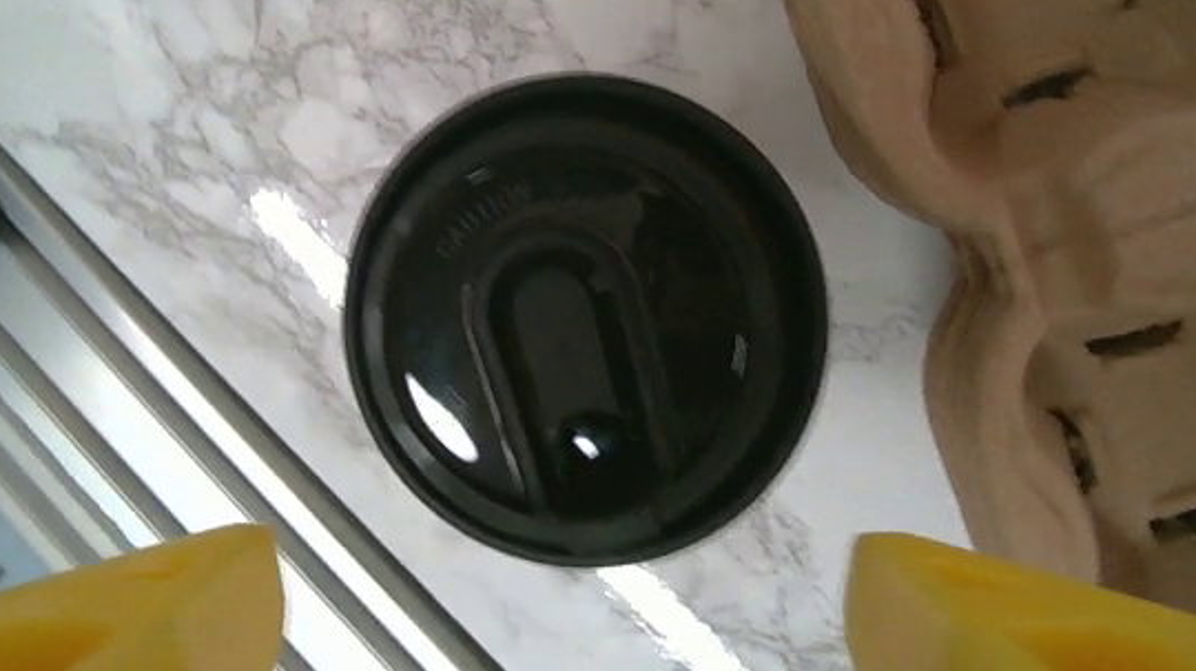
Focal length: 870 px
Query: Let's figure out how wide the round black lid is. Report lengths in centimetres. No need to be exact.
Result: 8
